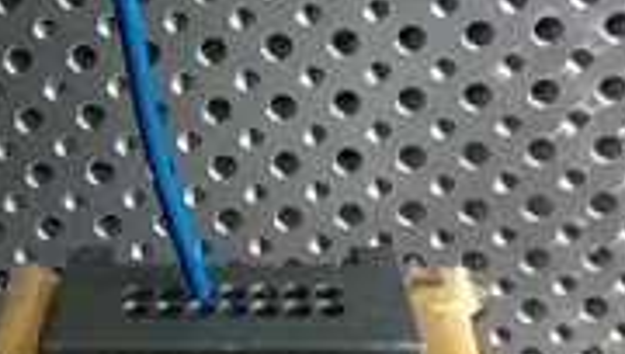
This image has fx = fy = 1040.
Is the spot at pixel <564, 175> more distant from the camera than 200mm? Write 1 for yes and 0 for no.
1
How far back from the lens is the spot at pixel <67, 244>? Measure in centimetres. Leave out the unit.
34.5
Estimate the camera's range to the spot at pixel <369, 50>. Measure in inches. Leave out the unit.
12.5
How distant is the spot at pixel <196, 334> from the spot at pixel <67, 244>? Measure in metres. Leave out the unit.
0.238
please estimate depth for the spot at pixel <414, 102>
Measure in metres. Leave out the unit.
0.332
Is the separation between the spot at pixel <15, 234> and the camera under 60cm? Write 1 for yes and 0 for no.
1
